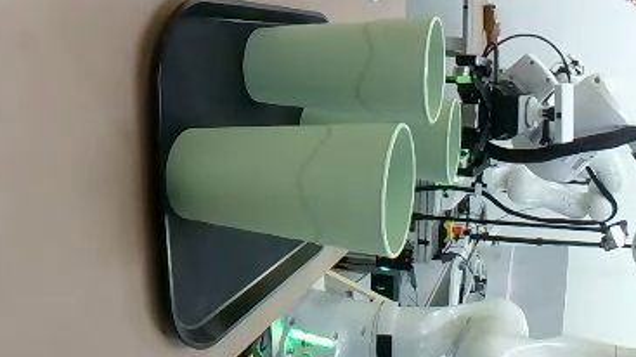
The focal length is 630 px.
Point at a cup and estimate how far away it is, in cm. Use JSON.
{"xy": [378, 68], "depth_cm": 44.8}
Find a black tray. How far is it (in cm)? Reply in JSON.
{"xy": [220, 269], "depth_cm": 50.1}
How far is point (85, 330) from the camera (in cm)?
33.0
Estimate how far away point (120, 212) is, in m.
0.360
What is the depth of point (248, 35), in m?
0.486
